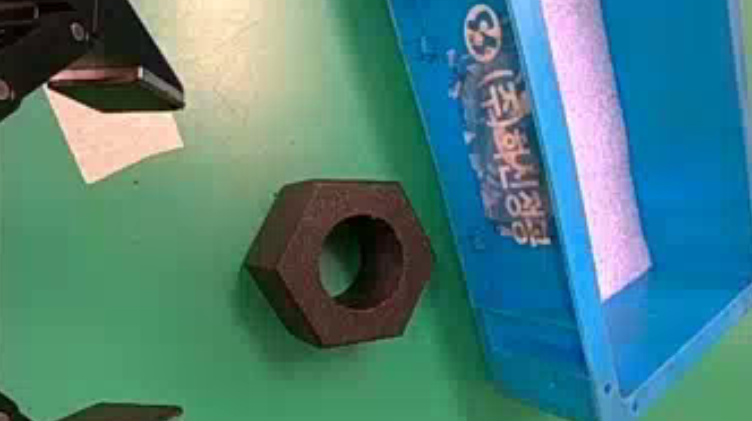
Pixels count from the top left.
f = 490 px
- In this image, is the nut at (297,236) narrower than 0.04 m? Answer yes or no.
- no
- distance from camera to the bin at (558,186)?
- ~25.6 cm
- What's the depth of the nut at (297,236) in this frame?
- ~23.8 cm
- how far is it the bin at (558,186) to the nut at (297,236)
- ~13.6 cm
